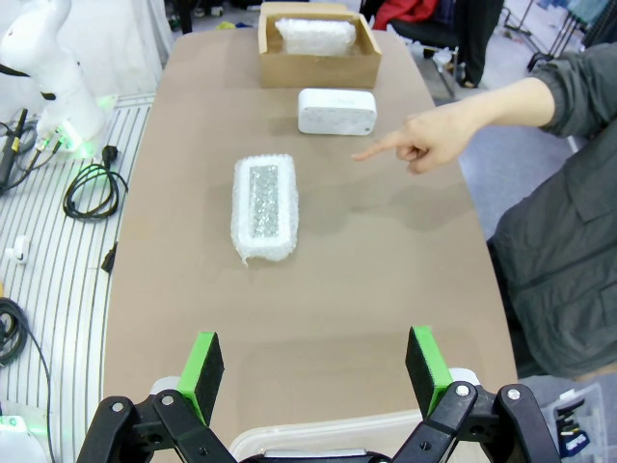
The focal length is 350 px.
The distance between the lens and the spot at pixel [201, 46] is 75.3 cm.
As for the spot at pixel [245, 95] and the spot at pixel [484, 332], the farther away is the spot at pixel [245, 95].
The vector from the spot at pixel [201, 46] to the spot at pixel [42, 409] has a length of 87.6 cm.
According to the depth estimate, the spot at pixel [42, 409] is 46.3 cm from the camera.
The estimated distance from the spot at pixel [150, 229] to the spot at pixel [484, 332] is 53.4 cm.
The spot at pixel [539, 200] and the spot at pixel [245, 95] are 60.5 cm apart.
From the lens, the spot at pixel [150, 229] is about 51.4 cm away.
